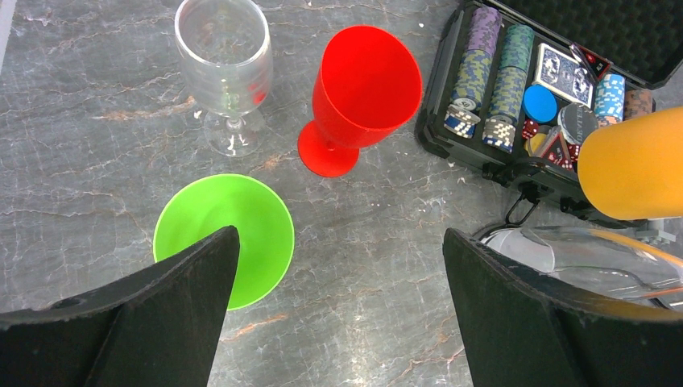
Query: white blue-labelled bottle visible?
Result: No
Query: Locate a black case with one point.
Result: x=614, y=28
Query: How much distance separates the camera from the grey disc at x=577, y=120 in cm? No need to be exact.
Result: 45
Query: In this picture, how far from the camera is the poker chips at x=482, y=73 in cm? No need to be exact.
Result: 41
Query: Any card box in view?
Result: Yes
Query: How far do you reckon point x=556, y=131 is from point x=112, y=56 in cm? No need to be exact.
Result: 53
